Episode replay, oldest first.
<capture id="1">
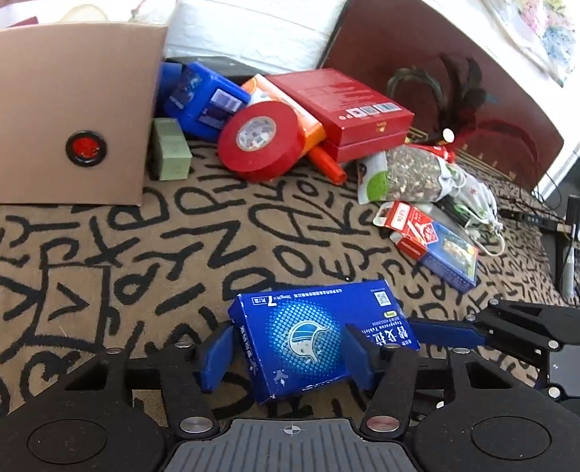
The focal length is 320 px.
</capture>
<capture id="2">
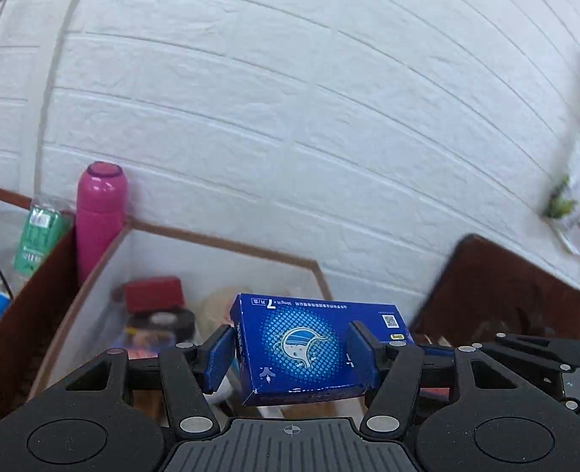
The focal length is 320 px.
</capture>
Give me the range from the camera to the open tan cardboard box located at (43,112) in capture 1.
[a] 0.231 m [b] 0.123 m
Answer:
b
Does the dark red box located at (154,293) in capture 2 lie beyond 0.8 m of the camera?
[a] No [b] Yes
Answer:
a
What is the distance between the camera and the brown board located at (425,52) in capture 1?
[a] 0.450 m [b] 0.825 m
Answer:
a
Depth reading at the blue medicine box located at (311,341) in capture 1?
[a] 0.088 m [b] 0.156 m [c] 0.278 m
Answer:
b
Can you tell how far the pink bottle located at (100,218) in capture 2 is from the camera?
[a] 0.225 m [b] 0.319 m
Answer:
b
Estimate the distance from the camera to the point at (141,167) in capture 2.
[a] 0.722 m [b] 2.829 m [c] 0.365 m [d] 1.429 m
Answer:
c
